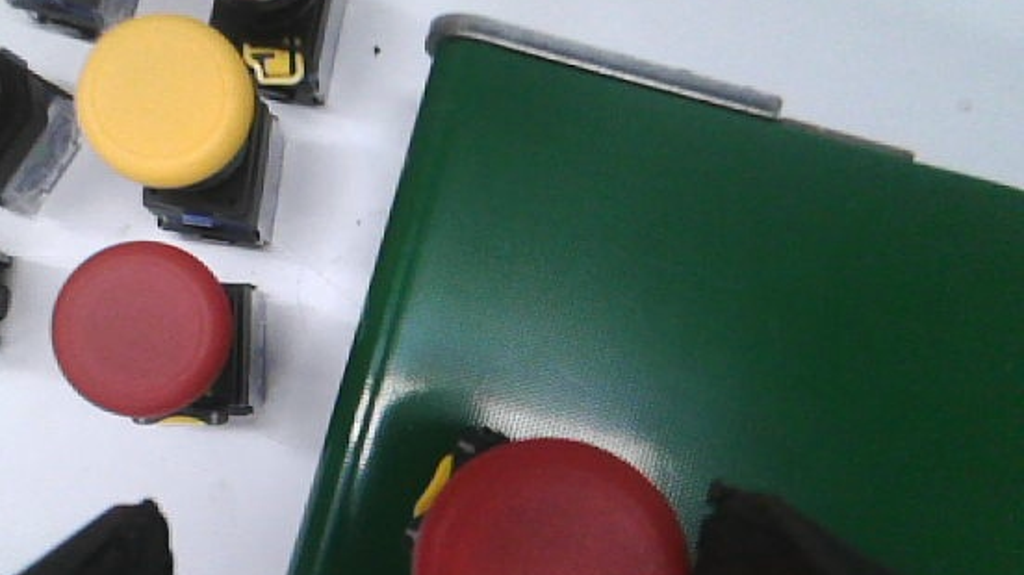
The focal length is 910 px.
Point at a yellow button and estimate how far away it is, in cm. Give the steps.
Location: (164, 97)
Edges: (102, 36), (228, 162)
Apparent span = √((228 - 102)² + (162 - 36)²) = 178 px
Real span ≈ 3.8 cm
Depth = focal length · real span / apparent span = 910 · 3.8 / 178 = 19.4 cm
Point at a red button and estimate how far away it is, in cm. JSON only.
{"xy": [551, 566], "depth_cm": 11.7}
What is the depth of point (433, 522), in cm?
12.2
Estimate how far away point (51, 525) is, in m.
0.26
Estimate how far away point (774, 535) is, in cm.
10.2
